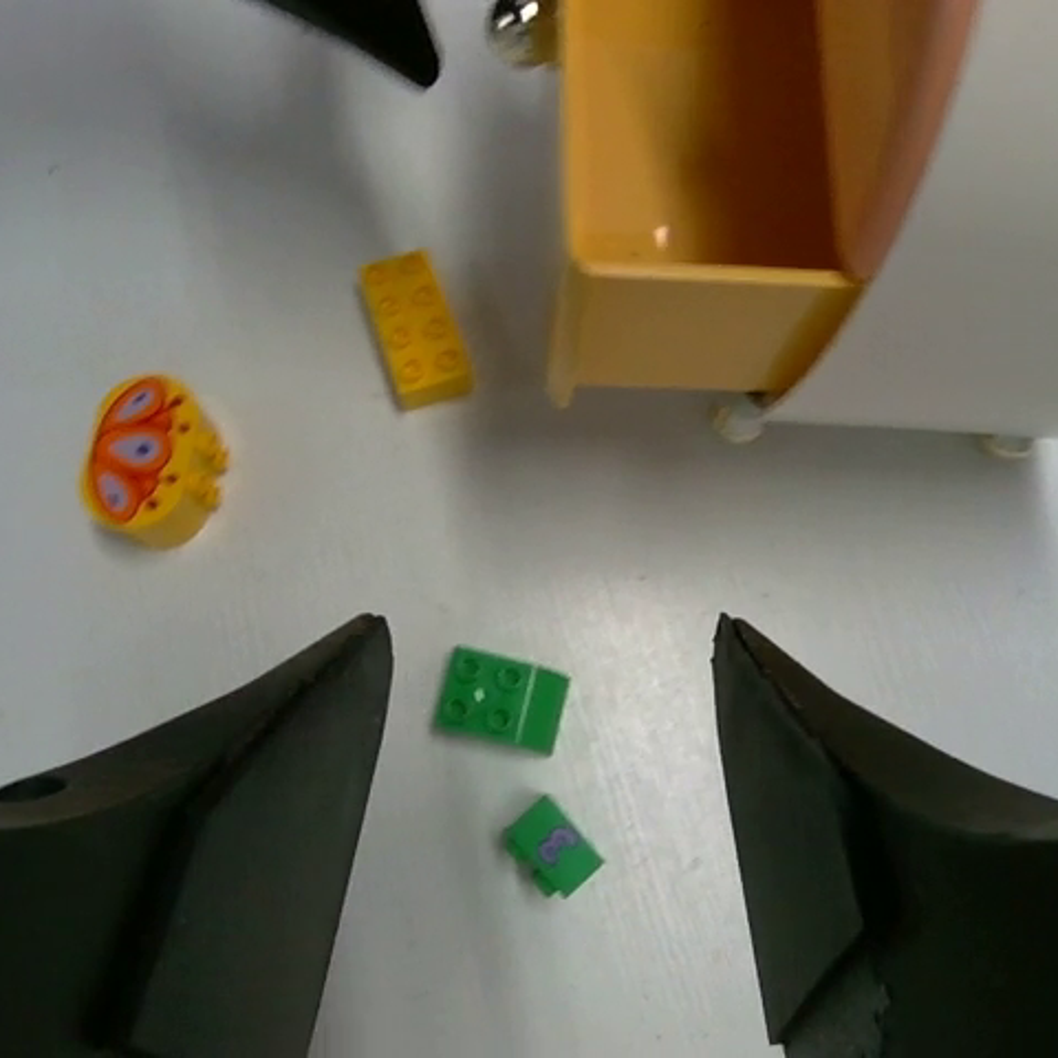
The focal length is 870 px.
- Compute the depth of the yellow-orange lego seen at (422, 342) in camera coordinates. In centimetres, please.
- About 36.3 cm.
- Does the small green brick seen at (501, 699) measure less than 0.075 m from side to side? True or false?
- True.
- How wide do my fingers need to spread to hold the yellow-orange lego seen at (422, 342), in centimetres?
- About 3.2 cm.
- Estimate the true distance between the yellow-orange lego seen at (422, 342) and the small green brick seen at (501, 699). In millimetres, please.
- About 152 mm.
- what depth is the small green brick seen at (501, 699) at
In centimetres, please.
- About 32.7 cm.
